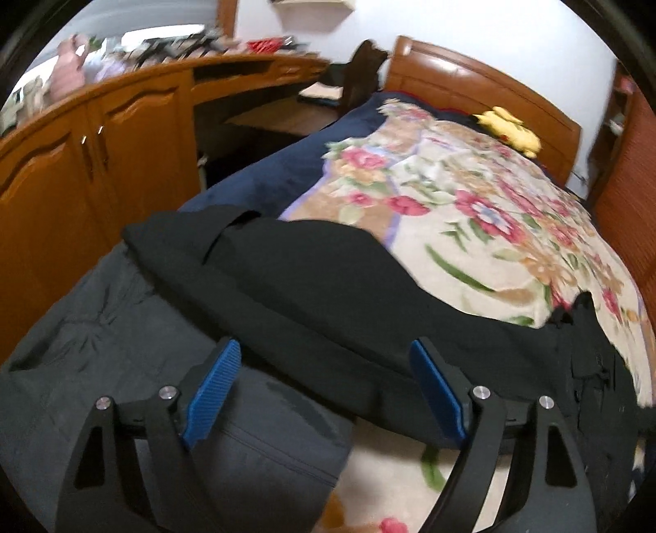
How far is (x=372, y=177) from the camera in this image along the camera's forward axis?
0.47 meters

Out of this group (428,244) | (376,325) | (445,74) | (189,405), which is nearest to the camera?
(189,405)

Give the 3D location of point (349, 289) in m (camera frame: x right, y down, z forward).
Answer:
(0.015, 0.010, 0.157)

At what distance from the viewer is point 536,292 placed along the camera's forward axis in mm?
324

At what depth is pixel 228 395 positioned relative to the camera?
0.12m

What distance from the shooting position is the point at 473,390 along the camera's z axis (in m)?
0.07

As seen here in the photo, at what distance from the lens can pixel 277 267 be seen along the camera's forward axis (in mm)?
150

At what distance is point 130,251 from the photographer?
0.517 feet

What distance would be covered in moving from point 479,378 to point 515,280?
260mm

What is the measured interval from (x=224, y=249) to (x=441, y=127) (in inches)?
50.29

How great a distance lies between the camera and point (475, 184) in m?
0.58

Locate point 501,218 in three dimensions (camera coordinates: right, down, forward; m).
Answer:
(0.408, -0.126, 0.475)

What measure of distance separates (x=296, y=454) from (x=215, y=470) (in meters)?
0.04

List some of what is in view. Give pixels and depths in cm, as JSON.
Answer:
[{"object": "sleeve", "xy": [286, 266], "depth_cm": 15.2}, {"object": "dark grey garment", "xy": [123, 349], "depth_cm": 11.4}]

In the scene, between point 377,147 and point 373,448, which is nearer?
point 373,448

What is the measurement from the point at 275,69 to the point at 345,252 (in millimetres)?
1280

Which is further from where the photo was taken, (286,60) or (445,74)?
(445,74)

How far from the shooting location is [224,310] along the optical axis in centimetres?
13.7
